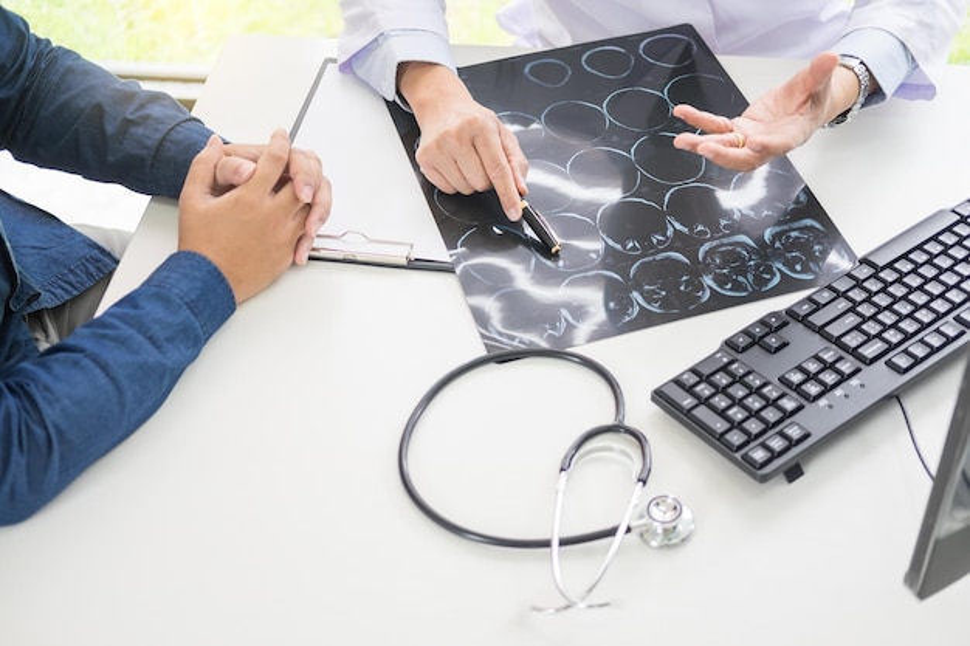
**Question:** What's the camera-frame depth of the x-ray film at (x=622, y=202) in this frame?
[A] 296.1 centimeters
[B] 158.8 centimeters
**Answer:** [B] 158.8 centimeters

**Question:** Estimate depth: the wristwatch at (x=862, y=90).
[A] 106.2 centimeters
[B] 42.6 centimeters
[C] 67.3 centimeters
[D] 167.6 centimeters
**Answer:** [D] 167.6 centimeters

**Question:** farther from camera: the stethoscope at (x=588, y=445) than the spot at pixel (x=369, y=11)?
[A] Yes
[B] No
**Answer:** [B] No

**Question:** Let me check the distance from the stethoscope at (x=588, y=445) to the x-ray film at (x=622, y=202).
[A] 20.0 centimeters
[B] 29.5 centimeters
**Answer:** [B] 29.5 centimeters

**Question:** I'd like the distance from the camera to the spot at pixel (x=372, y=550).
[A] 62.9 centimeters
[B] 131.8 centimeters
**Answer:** [B] 131.8 centimeters

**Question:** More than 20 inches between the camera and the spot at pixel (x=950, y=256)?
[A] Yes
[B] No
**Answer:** [A] Yes

